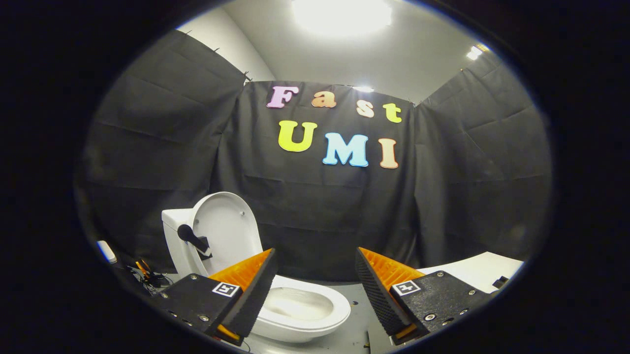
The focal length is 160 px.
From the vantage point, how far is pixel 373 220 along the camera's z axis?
123.4 cm

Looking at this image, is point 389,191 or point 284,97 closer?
point 389,191

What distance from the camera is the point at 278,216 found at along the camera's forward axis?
1.235 metres

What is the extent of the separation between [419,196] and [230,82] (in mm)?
2338

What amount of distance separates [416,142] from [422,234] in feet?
3.129

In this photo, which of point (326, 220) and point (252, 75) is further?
point (252, 75)

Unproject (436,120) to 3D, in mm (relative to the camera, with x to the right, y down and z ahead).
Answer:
(1061, -661, 1069)

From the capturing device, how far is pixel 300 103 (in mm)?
1457

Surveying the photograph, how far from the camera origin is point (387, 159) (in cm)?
133.6

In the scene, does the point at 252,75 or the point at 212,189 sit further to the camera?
the point at 252,75

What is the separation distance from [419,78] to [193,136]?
2.731 m

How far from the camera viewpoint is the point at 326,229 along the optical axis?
47.94 inches

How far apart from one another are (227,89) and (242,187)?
4.325 ft

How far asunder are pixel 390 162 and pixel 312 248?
1.064 m

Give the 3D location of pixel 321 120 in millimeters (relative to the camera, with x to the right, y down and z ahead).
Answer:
(11, -686, 1416)

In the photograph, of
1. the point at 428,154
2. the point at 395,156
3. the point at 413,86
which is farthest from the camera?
the point at 413,86

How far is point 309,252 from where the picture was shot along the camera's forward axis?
1.178 metres

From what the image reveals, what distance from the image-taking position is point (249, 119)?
1.384 metres

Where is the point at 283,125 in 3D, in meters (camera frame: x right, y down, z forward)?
(-0.346, -0.633, 1.404)

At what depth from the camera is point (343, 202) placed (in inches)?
49.71

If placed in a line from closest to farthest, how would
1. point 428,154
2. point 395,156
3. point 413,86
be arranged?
point 428,154 < point 395,156 < point 413,86

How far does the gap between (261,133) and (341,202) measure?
40.02 inches

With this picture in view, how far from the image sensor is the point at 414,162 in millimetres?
1265
